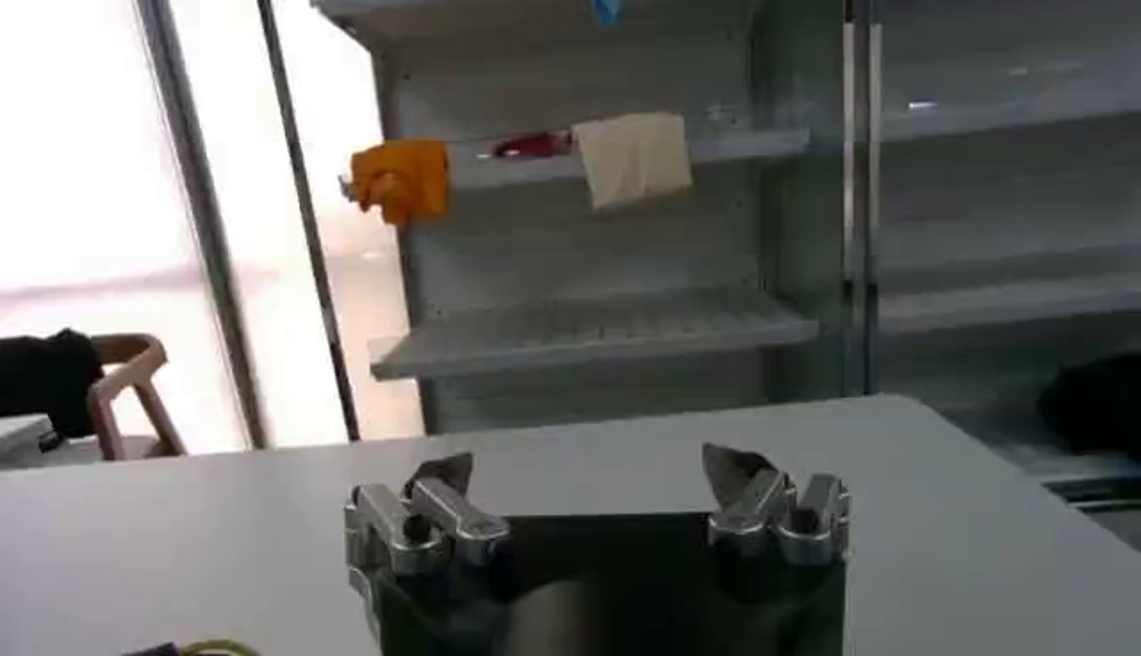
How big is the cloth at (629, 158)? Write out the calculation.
Physical size ≈ 19.0 cm
Edges: (585, 167), (686, 148)
Size in pixels = √((686 - 585)² + (167 - 148)²) = 103 px
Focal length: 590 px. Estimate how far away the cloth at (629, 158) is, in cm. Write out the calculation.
Distance from the camera = focal length × physical size / size in pixels = 590 × 19.0 / 103 = 108.8 cm
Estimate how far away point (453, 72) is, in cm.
144.1
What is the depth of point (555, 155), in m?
1.209
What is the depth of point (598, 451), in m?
0.580
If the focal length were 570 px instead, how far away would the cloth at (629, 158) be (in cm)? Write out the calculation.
Distance from the camera = focal length × physical size / size in pixels = 570 × 19.0 / 103 = 105.1 cm
